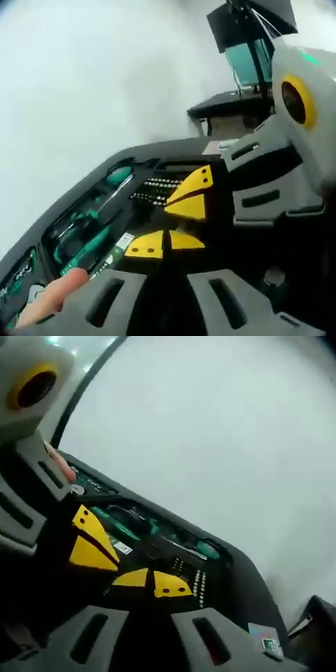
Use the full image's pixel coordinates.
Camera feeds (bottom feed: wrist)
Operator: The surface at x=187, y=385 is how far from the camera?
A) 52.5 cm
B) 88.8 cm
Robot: A)
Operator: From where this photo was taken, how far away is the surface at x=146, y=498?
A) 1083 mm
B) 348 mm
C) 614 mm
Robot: C)
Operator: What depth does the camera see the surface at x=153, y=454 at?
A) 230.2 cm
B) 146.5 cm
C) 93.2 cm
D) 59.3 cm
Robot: D)
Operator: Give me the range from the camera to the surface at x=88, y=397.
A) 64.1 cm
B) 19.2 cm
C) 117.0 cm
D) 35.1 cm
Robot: A)
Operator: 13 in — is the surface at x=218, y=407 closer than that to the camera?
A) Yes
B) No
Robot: B)
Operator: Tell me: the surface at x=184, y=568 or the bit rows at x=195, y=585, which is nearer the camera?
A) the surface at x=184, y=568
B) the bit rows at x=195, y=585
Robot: B)
